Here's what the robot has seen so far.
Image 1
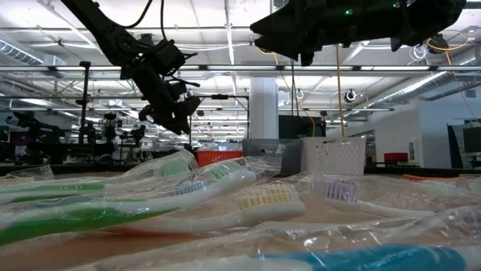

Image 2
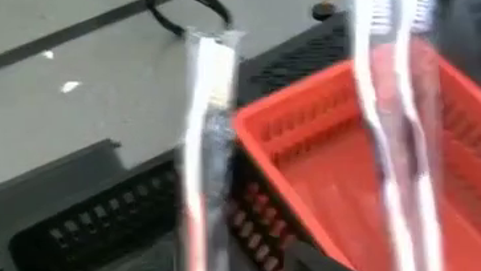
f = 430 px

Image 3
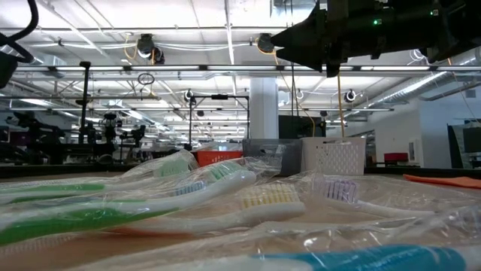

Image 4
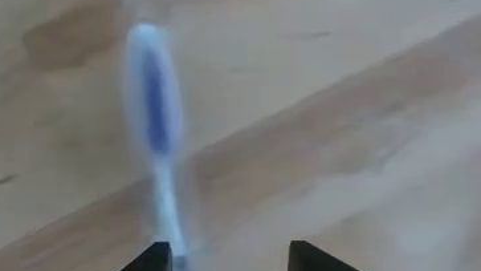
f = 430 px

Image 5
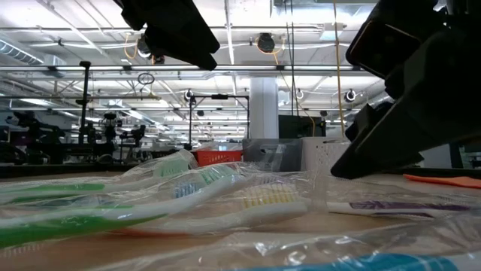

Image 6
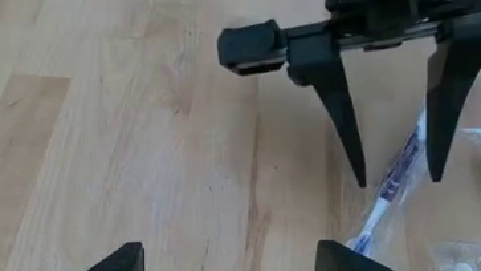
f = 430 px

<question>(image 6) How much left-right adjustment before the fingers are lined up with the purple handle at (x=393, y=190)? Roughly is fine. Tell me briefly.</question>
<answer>Roughly 117 mm right.</answer>
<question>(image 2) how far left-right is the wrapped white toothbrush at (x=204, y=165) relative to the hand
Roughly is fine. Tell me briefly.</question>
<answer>Just about 4 mm left.</answer>
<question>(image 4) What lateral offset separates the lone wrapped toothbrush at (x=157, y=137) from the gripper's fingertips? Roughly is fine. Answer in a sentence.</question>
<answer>I'd say 19 mm left.</answer>
